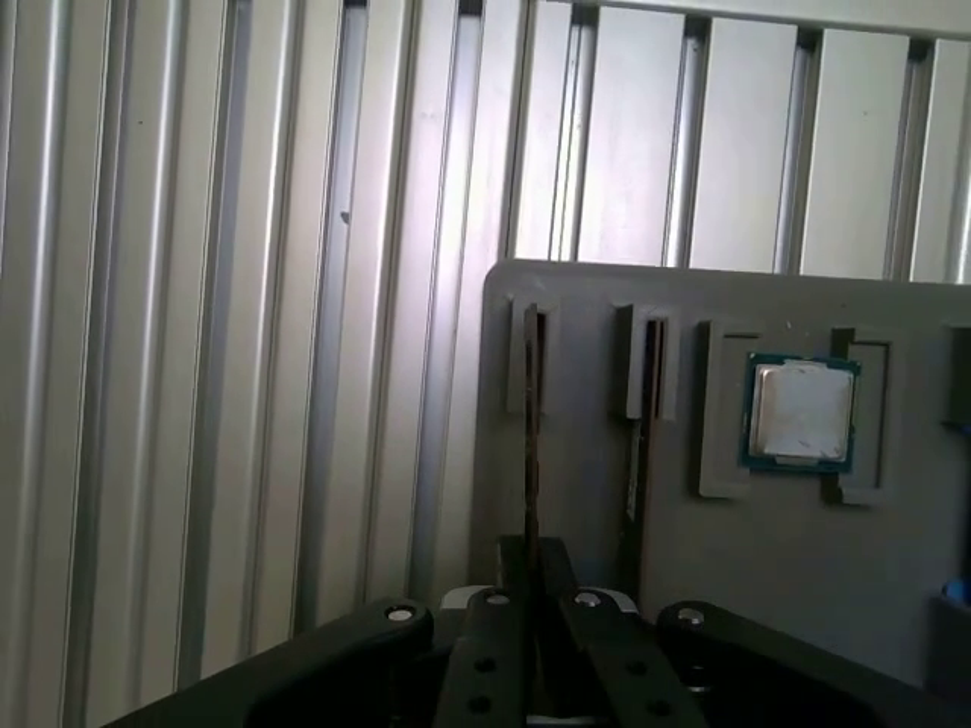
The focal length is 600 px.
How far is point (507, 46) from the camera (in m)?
0.205
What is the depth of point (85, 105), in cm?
20.5
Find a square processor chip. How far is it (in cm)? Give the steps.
Location: (797, 425)
Opposite edges: (795, 470), (803, 359)
Size in the image = sqrt((803 - 795)^2 + (470 - 359)^2) = 111 px
Real size ≈ 3.6 cm
Depth = focal length * real size / size in the image = 600 * 3.6 / 111 = 19.5 cm
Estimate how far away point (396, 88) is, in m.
0.205
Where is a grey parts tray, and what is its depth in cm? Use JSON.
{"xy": [838, 560], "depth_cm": 20.4}
